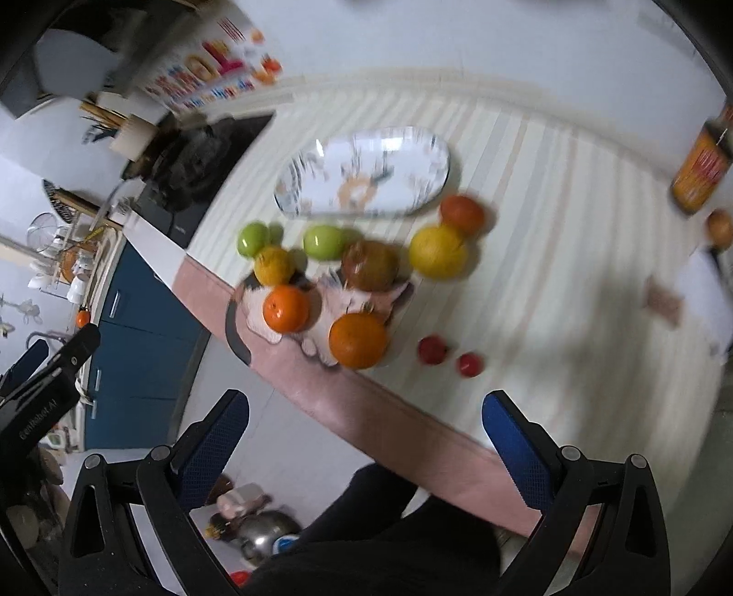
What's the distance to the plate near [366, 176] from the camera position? Approx. 40 cm
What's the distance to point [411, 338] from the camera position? Approx. 32 cm
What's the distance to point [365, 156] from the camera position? Approx. 40 cm
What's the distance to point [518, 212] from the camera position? Approx. 31 cm
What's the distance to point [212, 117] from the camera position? Approx. 76 cm
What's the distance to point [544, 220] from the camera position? Approx. 29 cm
